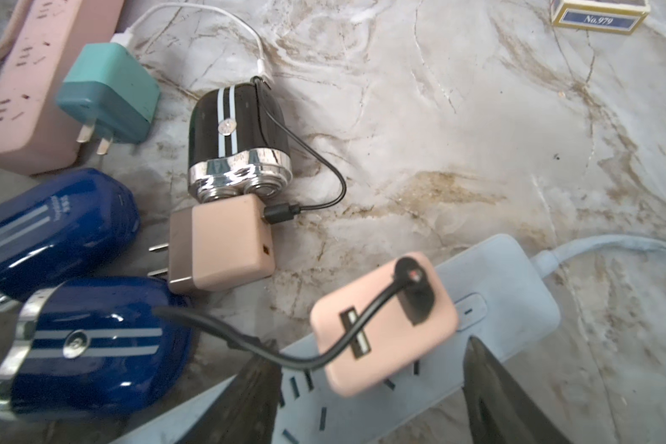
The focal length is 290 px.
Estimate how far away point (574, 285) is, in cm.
15.3
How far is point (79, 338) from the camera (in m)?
0.123
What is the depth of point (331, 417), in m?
0.111
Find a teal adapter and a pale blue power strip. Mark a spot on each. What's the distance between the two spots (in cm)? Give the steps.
Teal adapter: at (108, 91), depth: about 16.9 cm
Pale blue power strip: at (499, 292), depth: about 12.6 cm
Gap across the image: about 23.4 cm
Depth gap = 16.9 - 12.6 = 4.3 cm
Total distance = sqrt(gap across the image^2 + depth gap^2) = sqrt(23.4^2 + 4.3^2) = 23.8 cm
